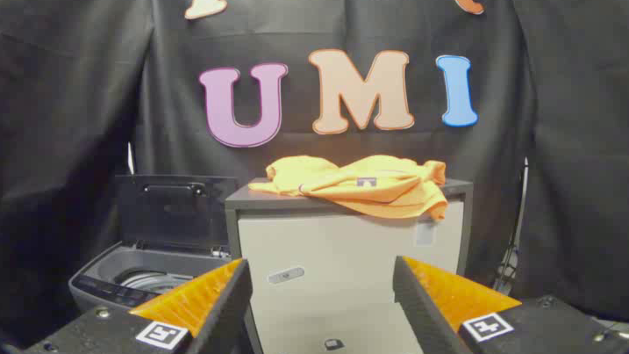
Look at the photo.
[request] Is the gap between the camera and the orange garment seen at x=362, y=184 smaller than 220 mm? True or false?
[reply] false
[request] Is the gap between the camera and the grey top-loading washing machine seen at x=134, y=279 smaller than 500 mm? True or false?
[reply] false
[request] Is the gap between the camera and the white cabinet seen at x=345, y=292 smaller than 800 mm? True or false?
[reply] true
[request] Is the gap between the camera and pixel x=381, y=208 smaller than 600 mm? True or false?
[reply] true
[request] Is the gap between the camera and pixel x=104, y=207 smaller than 2000 mm? True or false?
[reply] true
[request] Is the gap between the camera and pixel x=195, y=329 smaller than 40 mm? True or false?
[reply] false
[request] Which one is deeper in the image, pixel x=119, y=45 or pixel x=521, y=17?
[reply] pixel x=521, y=17
[request] Please report the distance between the lens and pixel x=242, y=108. (Unit: mm) Just the number.
[reply] 879
